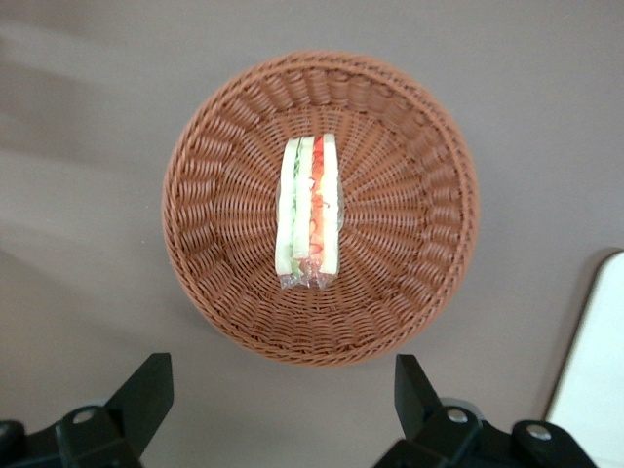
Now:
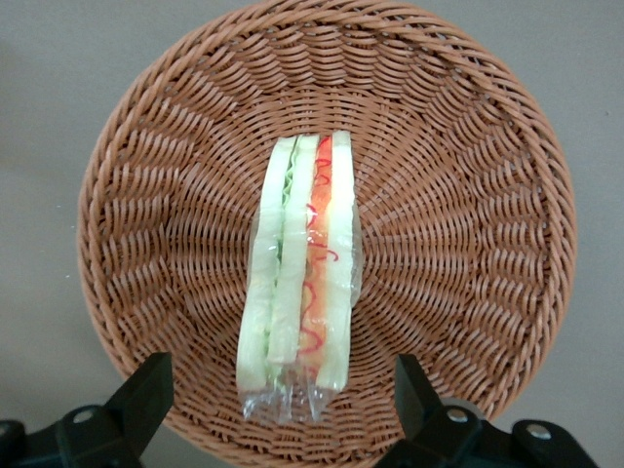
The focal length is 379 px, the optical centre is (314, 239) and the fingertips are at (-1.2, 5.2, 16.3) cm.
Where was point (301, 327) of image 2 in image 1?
[310, 243]
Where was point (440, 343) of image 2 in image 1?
[402, 275]
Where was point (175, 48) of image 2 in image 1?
[225, 86]
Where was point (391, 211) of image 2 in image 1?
[363, 184]
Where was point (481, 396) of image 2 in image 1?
[427, 302]
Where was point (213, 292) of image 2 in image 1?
[246, 246]
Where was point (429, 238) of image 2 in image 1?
[389, 202]
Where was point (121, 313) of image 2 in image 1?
[189, 257]
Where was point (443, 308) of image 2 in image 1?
[402, 250]
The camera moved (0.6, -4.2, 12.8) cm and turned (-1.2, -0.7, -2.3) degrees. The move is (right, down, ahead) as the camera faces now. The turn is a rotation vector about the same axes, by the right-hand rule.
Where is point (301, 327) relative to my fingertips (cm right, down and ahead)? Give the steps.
In image 1: (310, 243)
Lens distortion: small
Without the rotation = (310, 243) rotated by (1.2, 0.7, 2.3) degrees = (315, 235)
Parallax in y = 235 - 327 = -92 px
Pixels from centre = 235 - 239 = -4 px
Depth = (focal length * move down - pixels from centre * move ahead) / parallax = (379 * (-4.2) - (-4) * 12.8) / (-92) = (-1591.8 - (-51.2)) / (-92) = -1540.6 / (-92) = 16.7 cm
Right of the camera = (x - centre x) * depth / focal length = (301 - 314) * 16.7 / 379 = -0.6 cm
Down from the camera = (y - centre y) * depth / focal length = (327 - 239) * 16.7 / 379 = 3.9 cm
From the fingertips = (right, down, depth) - fingertips = (-0.6, 3.9, 16.7) - (-1.2, 5.2, 16.3) = (0.6, -1.3, 0.4) cm
Between the fingers? maybe
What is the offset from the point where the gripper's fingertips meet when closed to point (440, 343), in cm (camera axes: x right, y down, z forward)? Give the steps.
In image 1: (402, 275)
Lens distortion: small
Without the rotation = (402, 275) rotated by (1.2, 0.7, 2.3) degrees = (405, 271)
Parallax in y = 271 - 343 = -72 px
Pixels from centre = 271 - 239 = 32 px
Depth = (focal length * move down - pixels from centre * move ahead) / parallax = (379 * (-4.2) - 32 * 12.8) / (-72) = (-1591.8 - 409.6) / (-72) = -2001.4 / (-72) = 27.8 cm
Right of the camera = (x - centre x) * depth / focal length = (440 - 314) * 27.8 / 379 = 9.2 cm
Down from the camera = (y - centre y) * depth / focal length = (343 - 239) * 27.8 / 379 = 7.6 cm
From the fingertips = (right, down, depth) - fingertips = (9.2, 7.6, 27.8) - (-1.2, 5.2, 16.3) = (10.4, 2.4, 11.5) cm
Between the fingers? no
